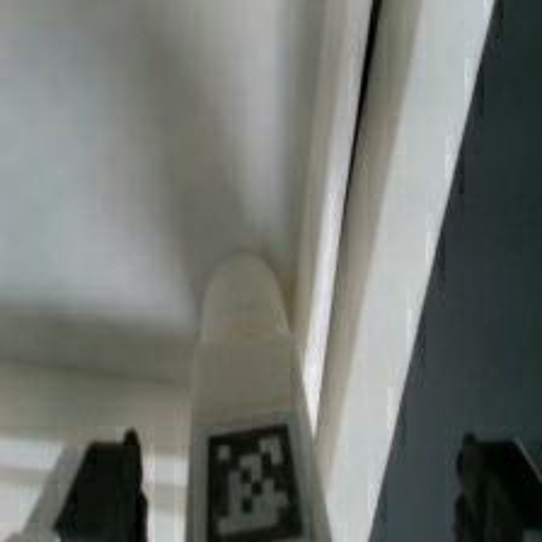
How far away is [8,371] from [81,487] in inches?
3.60

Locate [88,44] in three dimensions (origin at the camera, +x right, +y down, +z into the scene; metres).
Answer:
(-0.060, -0.040, 0.124)

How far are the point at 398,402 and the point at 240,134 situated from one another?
0.254 ft

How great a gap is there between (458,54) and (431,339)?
7.9 cm

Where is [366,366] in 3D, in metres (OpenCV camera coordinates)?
(0.032, 0.019, 0.132)

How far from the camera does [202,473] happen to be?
9.0 centimetres

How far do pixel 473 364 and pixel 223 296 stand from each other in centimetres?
11.4

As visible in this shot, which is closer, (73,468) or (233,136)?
(73,468)

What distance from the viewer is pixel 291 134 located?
5.39 inches

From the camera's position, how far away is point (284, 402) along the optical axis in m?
0.099

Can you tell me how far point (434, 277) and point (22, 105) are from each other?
156 mm

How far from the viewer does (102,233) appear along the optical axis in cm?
13.9

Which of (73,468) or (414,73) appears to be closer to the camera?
(73,468)

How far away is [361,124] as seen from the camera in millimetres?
126

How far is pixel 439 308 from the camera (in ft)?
0.533

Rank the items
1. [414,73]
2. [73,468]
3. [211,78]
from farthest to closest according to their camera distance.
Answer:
[211,78]
[414,73]
[73,468]

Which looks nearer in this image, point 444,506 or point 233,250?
point 233,250

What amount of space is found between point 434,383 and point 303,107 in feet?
0.307

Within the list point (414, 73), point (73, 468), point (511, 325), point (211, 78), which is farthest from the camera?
point (511, 325)

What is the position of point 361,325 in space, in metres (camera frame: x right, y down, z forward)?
(0.029, 0.011, 0.128)

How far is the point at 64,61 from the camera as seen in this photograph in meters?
0.125

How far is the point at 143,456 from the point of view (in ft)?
0.429

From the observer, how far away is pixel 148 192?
0.137 meters
